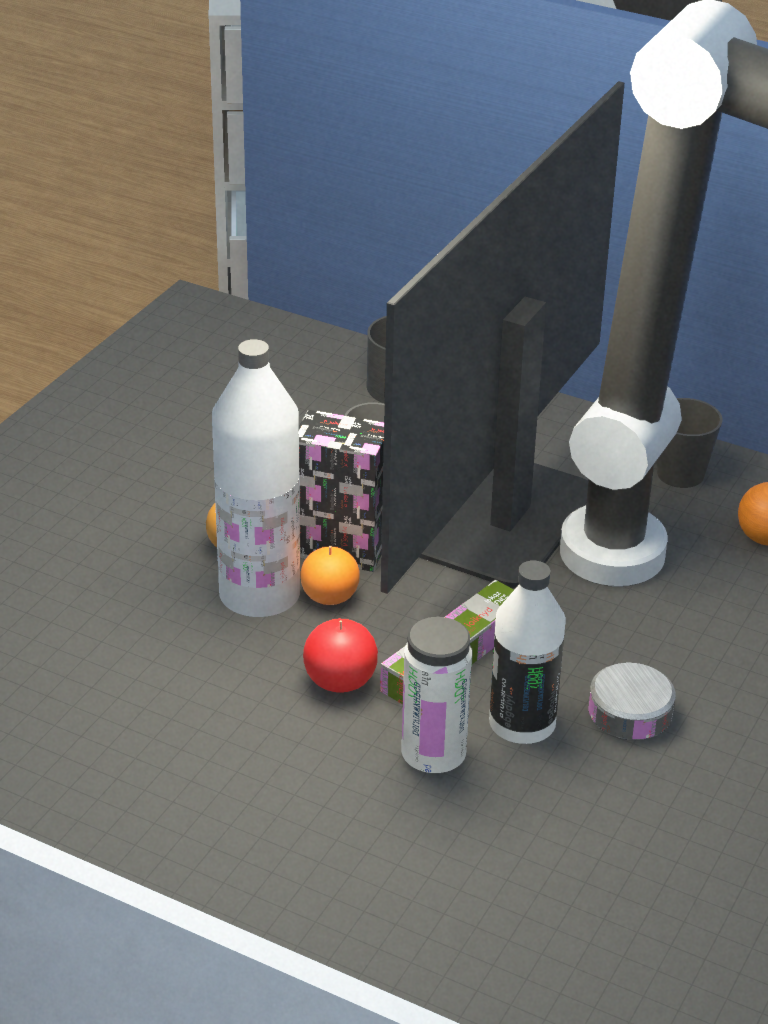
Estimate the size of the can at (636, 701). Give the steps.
Physical size: about 8.3 cm
Edge pixels: (590, 695), (673, 707)
Size in pixels = sqrt((673 - 590)^2 + (707 - 695)^2) = 84 px
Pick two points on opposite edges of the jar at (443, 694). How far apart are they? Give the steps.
Physical size: about 6.3 cm
Edge pixels: (403, 693), (469, 696)
Size in pixels = sqrt((469 - 403)^2 + (696 - 693)^2) = 66 px
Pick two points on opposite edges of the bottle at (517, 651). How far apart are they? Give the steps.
Physical size: about 6.6 cm
Edge pixels: (494, 649), (561, 655)
Size in pixels = sqrt((561 - 494)^2 + (655 - 649)^2) = 67 px
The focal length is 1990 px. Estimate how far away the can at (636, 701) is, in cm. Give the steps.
Depth = focal length * physical size / size in pixels = 1990 * 8.3 / 84 = 196.6 cm
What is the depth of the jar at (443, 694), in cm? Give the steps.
Depth = focal length * physical size / size in pixels = 1990 * 6.3 / 66 = 190.0 cm
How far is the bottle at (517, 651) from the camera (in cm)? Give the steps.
Depth = focal length * physical size / size in pixels = 1990 * 6.6 / 67 = 196.0 cm
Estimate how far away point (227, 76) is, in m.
3.260
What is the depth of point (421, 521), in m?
2.049
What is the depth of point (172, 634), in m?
2.099
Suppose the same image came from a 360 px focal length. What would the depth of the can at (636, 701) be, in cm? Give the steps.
Depth = focal length * physical size / size in pixels = 360 * 8.3 / 84 = 35.6 cm
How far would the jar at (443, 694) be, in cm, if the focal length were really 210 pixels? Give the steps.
Depth = focal length * physical size / size in pixels = 210 * 6.3 / 66 = 20.0 cm
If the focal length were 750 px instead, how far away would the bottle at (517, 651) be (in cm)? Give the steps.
Depth = focal length * physical size / size in pixels = 750 * 6.6 / 67 = 73.9 cm
